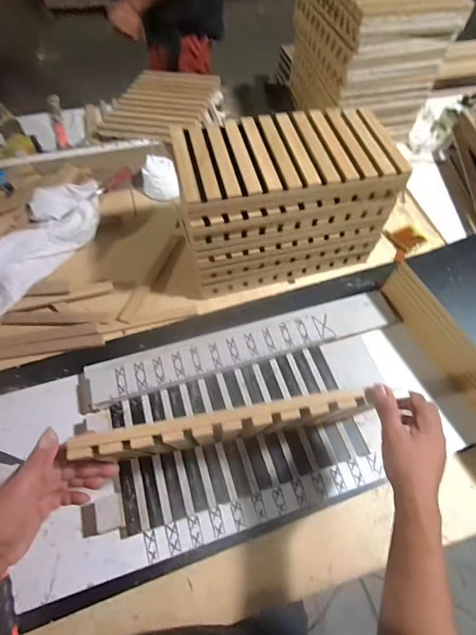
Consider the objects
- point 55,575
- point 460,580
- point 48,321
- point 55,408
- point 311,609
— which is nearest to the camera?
point 55,575

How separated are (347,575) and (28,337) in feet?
2.083

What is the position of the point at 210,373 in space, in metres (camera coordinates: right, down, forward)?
(-0.045, 0.091, 0.572)

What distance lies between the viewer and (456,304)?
1.975 feet

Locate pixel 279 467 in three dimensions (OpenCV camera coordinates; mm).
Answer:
(62, 222, 520)

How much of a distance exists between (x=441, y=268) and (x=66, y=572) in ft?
2.417

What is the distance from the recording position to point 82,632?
0.448 metres

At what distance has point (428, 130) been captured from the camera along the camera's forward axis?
3.160 ft

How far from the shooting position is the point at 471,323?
59.2 cm

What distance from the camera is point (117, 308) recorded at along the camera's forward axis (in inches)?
26.53

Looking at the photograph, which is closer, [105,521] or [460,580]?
[105,521]

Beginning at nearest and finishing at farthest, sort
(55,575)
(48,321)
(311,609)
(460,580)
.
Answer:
(55,575) < (48,321) < (311,609) < (460,580)

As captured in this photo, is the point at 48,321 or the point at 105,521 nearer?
the point at 105,521

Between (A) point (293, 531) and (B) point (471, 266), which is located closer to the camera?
(A) point (293, 531)

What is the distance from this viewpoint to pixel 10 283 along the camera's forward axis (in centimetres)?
63.6

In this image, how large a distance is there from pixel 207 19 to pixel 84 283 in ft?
3.109

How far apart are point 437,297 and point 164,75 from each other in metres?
0.976

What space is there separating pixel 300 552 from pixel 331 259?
50.7cm

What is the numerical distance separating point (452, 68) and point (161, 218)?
3.440 feet

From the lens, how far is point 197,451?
1.714 feet

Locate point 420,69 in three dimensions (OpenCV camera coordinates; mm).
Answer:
(405, -549, 779)

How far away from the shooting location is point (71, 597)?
45.7 cm

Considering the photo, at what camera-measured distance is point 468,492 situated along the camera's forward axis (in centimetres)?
53.6
